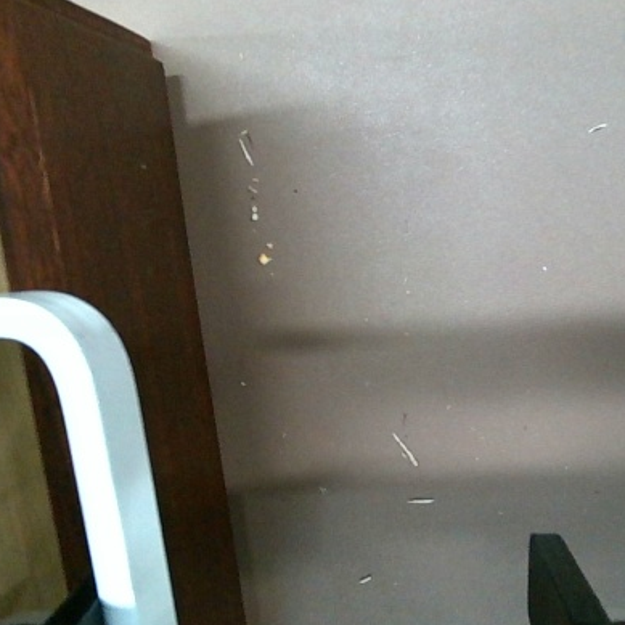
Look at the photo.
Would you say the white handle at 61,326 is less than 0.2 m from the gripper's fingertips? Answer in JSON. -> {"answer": true}
